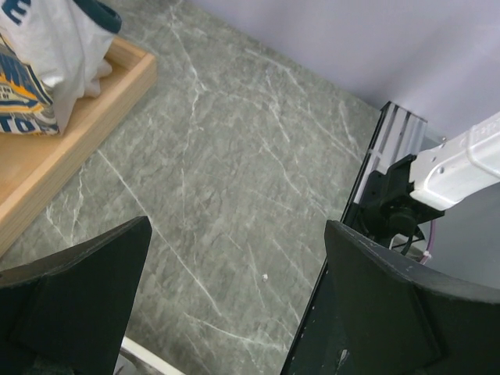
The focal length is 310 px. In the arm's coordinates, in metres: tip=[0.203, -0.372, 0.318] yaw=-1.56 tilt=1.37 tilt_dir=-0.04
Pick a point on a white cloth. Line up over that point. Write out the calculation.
White cloth: pixel (55, 41)
Going straight down, the gripper lands at: (194, 303)
Gap right in the image: about -0.169 m
Gap up in the image: about 0.209 m
Image right, in the arm's axes = (cos(yaw), sin(yaw)) = (cos(-1.56), sin(-1.56)) = (0.011, -1.000)
Image up, in the arm's axes = (-sin(yaw), cos(yaw)) = (1.000, 0.011)
Move = gap right * image right + gap up * image up = -0.169 * (0.011, -1.000) + 0.209 * (1.000, 0.011) = (0.207, 0.171) m
New position = tip + move = (0.203, -0.372) + (0.207, 0.171) = (0.410, -0.201) m
Distance to move = sqrt(0.207^2 + 0.171^2) = 0.268 m
Lined up already (within 0.02 m)? 0.268 >= 0.02, so no
